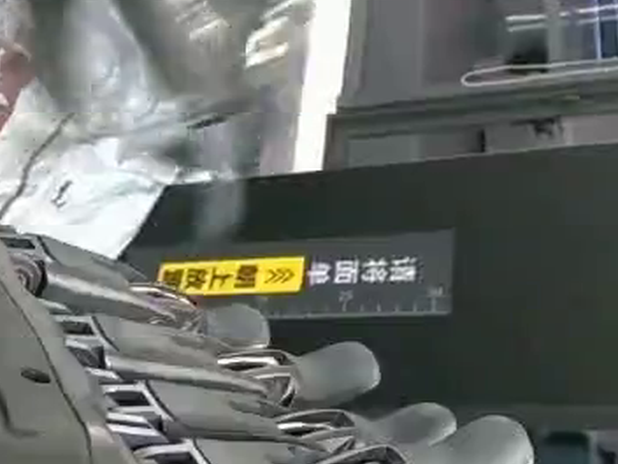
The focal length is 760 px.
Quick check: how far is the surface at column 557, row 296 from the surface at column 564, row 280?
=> 0.9 cm
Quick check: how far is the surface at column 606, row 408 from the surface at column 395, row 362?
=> 9.8 cm
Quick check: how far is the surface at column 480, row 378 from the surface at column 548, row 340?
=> 3.6 cm
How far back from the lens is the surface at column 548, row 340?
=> 34.8 cm
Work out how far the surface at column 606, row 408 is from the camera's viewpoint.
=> 32.7 cm
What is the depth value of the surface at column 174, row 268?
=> 44.4 cm
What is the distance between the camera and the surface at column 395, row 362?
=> 37.0 cm
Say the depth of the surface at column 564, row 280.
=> 35.8 cm
